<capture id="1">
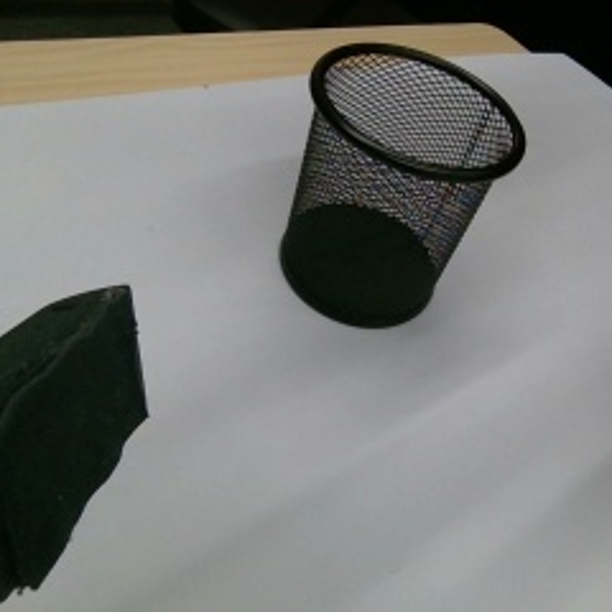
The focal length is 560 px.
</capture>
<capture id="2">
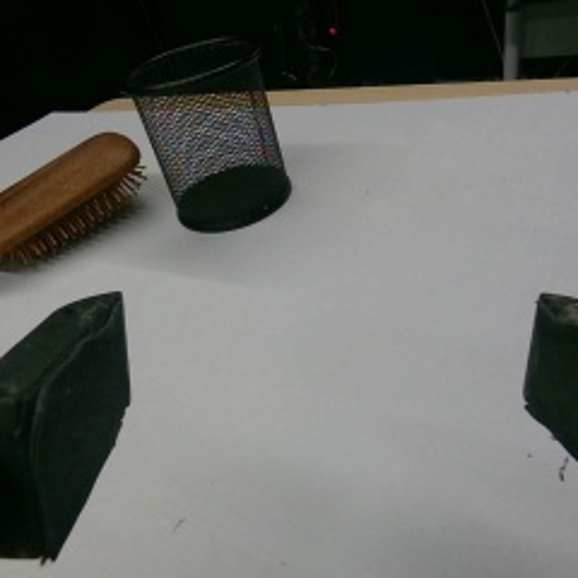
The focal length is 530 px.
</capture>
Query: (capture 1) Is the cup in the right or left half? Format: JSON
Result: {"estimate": "right"}
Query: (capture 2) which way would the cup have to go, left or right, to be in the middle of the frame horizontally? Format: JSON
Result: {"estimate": "right"}
